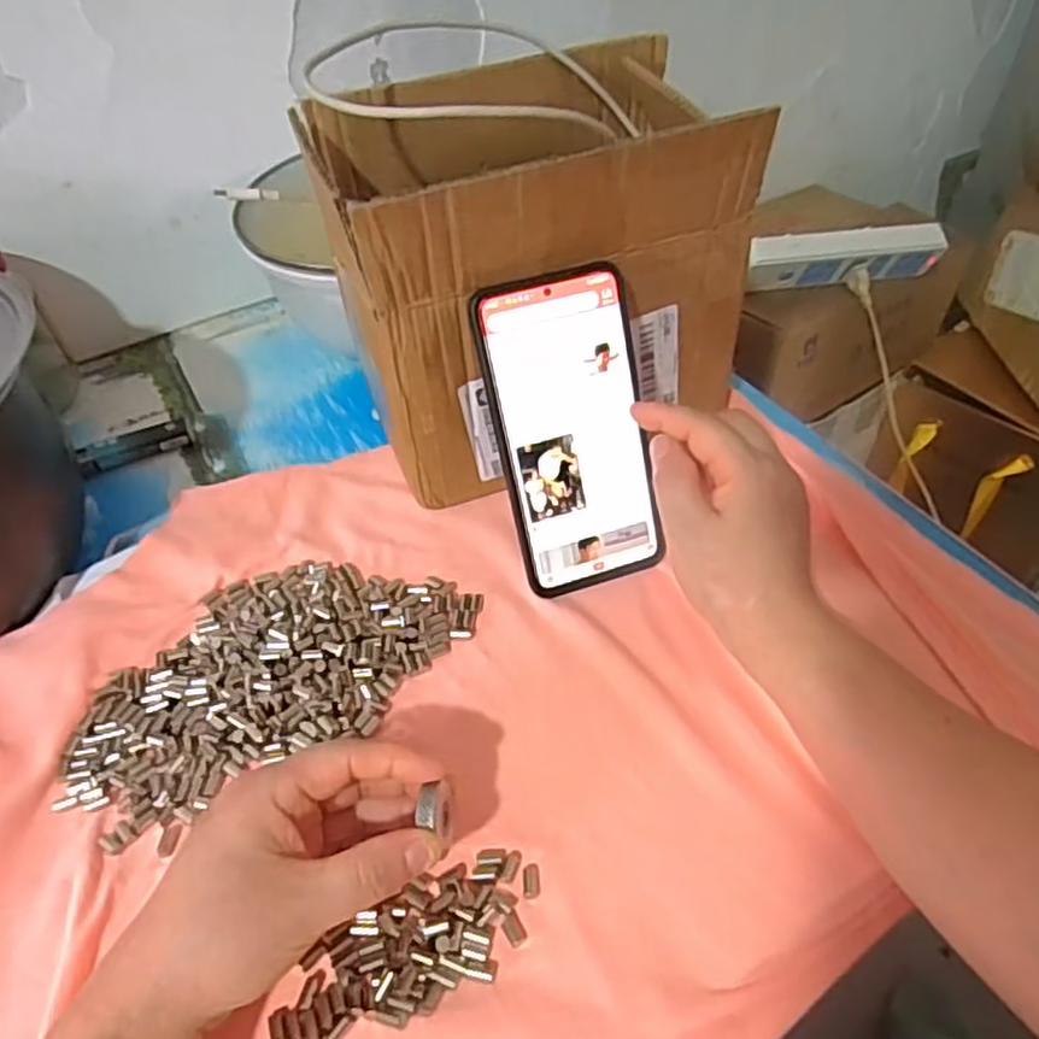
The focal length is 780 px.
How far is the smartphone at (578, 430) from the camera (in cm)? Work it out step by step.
Edges: (538, 277), (605, 582)
Real span parallel to the image plane ≈ 16.0 cm
Apparent span = sqrt((605 - 538)^2 + (582 - 277)^2) = 312 px
Distance = focal length * real span / apparent span = 780 * 16.0 / 312 = 40.0 cm
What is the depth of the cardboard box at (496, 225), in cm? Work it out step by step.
Edges: (332, 256), (779, 120)
Real span parallel to the image plane ≈ 26.6 cm
Apparent span = sqrt((779 - 332)^2 + (256 - 120)^2) = 467 px
Distance = focal length * real span / apparent span = 780 * 26.6 / 467 = 44.4 cm
